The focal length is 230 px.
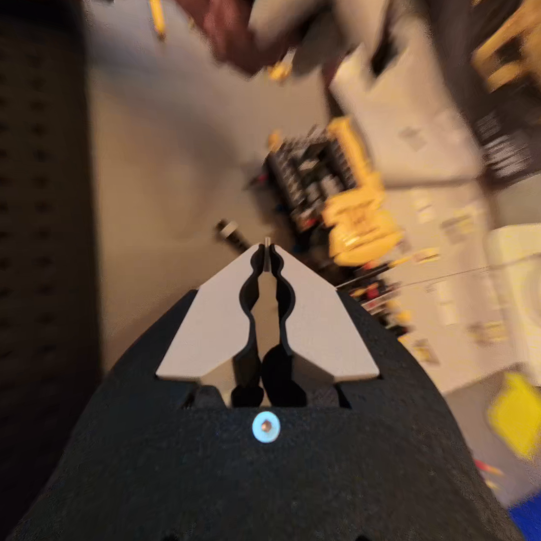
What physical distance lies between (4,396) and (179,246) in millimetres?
154

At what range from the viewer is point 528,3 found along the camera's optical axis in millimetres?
271

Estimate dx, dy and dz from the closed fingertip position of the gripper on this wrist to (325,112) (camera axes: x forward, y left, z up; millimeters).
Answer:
(134, -69, 184)

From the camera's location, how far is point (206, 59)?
25.2cm

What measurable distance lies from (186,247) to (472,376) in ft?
1.207

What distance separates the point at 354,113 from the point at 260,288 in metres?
0.240

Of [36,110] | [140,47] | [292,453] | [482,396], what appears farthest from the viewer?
[482,396]

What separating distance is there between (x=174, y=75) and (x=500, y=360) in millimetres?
518

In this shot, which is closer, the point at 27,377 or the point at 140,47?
the point at 27,377

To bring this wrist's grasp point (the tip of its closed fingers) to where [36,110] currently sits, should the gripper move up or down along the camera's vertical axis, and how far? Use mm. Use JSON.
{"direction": "up", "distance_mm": 112}

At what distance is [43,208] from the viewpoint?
6.79 inches

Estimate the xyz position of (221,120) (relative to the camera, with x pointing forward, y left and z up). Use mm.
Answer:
(246, 53, 162)

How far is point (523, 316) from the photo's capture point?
0.318 m

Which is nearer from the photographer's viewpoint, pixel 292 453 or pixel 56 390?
pixel 292 453

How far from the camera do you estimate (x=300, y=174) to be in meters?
0.232

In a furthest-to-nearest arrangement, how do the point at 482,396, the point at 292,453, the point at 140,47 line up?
the point at 482,396, the point at 140,47, the point at 292,453

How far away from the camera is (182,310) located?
0.281 feet

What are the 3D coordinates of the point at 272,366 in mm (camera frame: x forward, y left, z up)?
(217, -2, -92)

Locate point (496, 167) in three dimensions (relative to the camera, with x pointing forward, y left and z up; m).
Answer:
(0.335, -0.333, 0.152)

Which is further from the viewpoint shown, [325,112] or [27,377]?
[325,112]

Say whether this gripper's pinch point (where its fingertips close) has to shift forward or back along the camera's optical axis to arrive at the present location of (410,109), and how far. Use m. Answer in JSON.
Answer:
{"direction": "forward", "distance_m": 0.166}

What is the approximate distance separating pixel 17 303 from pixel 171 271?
0.103 m

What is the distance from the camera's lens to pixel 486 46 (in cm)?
31.1

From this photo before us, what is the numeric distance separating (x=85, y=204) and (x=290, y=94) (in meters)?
0.255

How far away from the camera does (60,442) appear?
156mm

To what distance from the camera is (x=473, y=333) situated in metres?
0.291

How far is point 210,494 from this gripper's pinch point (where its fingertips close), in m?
0.125
